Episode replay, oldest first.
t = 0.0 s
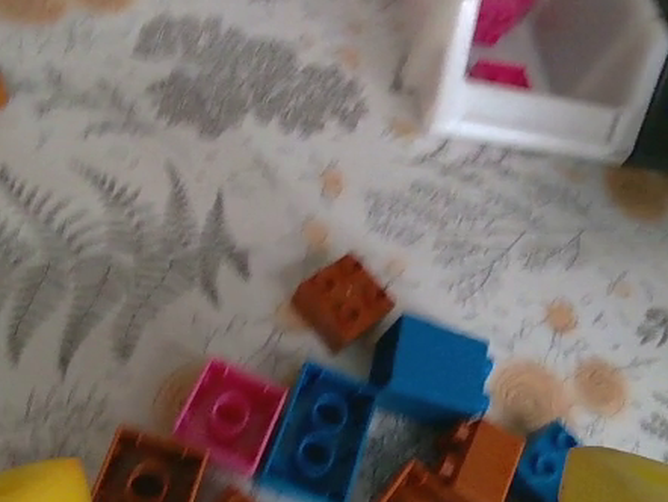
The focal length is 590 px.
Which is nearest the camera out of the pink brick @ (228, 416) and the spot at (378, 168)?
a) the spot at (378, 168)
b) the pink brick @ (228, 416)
b) the pink brick @ (228, 416)
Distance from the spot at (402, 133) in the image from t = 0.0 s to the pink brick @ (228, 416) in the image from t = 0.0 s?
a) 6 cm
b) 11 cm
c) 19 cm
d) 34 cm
c) 19 cm
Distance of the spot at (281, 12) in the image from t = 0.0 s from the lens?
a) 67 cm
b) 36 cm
b) 36 cm
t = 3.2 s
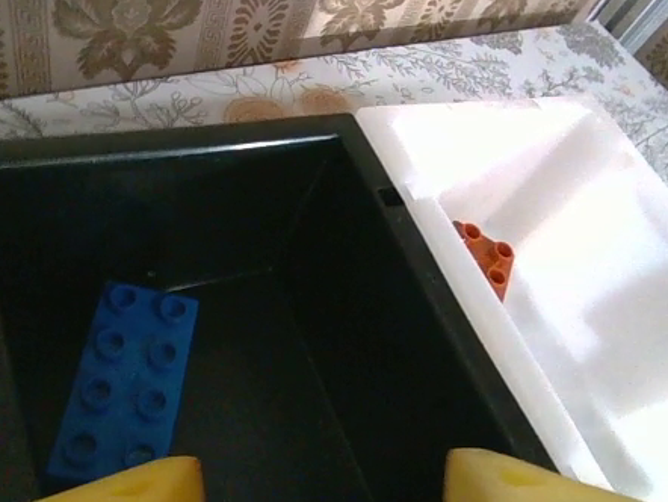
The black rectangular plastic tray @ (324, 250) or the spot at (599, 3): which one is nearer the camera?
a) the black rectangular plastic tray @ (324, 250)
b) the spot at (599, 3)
a) the black rectangular plastic tray @ (324, 250)
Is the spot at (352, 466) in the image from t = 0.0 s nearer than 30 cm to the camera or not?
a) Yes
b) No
a) Yes
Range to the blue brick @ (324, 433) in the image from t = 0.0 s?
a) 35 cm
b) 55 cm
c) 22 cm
c) 22 cm
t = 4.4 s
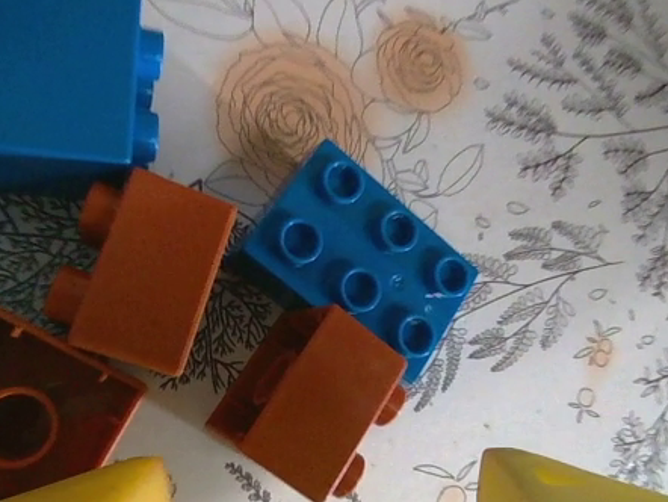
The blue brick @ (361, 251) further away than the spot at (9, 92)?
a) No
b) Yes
b) Yes
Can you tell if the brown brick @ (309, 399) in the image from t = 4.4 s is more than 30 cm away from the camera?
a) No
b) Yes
a) No
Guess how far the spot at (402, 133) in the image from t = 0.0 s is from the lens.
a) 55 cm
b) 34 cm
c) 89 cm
b) 34 cm
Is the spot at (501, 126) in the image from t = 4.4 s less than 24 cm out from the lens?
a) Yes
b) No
a) Yes
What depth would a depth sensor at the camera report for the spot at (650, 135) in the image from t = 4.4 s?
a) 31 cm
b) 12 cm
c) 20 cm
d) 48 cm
c) 20 cm
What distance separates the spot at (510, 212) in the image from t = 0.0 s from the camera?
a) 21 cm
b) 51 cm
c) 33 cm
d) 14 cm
c) 33 cm
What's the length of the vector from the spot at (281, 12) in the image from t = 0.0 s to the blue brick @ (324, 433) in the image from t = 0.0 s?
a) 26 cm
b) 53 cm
a) 26 cm
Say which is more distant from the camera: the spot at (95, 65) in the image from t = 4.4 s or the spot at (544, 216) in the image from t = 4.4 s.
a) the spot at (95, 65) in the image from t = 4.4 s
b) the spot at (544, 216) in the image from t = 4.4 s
b) the spot at (544, 216) in the image from t = 4.4 s
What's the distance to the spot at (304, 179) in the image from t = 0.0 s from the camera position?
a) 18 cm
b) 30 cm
b) 30 cm
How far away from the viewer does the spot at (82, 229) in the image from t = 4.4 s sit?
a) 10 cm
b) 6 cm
a) 10 cm
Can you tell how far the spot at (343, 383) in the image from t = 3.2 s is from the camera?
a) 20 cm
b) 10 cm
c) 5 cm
a) 20 cm
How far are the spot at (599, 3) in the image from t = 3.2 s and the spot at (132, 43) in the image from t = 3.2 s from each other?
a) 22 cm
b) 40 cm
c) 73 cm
b) 40 cm
